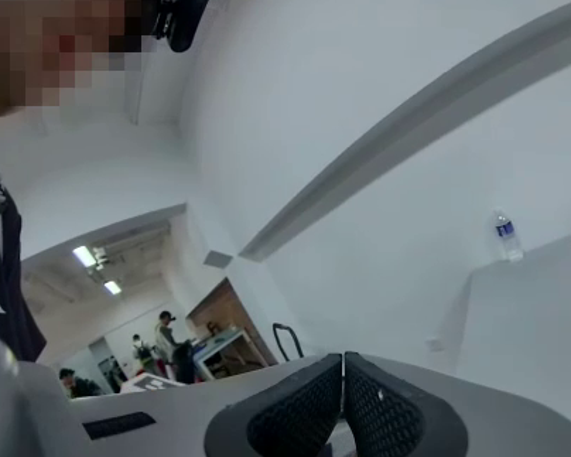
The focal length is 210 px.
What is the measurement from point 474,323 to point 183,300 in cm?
487.7

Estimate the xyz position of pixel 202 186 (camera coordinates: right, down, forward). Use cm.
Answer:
(-69.6, -35.5, 180.3)

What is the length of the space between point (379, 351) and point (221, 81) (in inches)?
78.75

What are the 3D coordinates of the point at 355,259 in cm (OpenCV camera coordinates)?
(36.2, 16.2, 106.4)

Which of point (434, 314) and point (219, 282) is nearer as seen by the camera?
point (434, 314)

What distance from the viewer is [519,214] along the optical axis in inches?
18.63

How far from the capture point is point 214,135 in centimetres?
146.3

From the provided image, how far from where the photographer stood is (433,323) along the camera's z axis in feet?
2.709

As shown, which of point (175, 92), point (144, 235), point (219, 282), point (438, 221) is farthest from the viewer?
point (144, 235)

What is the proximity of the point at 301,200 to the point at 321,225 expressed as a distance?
17.6 centimetres

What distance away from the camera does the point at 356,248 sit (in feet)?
3.403

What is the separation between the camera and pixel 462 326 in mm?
714

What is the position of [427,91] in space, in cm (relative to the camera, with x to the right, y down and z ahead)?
(43.5, -46.7, 54.1)

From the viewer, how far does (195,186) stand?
179.2cm

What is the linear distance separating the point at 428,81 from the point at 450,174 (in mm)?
342

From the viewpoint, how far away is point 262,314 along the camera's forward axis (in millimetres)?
1652

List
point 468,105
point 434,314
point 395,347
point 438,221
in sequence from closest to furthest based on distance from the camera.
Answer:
point 468,105
point 438,221
point 434,314
point 395,347

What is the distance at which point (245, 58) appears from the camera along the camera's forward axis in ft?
3.474

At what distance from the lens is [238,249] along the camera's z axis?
1.648 m

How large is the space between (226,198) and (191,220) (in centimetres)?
43.3

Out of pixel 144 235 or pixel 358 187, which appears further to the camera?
pixel 144 235

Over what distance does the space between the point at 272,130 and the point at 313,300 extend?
3.565 ft

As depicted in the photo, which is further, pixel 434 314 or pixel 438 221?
pixel 434 314
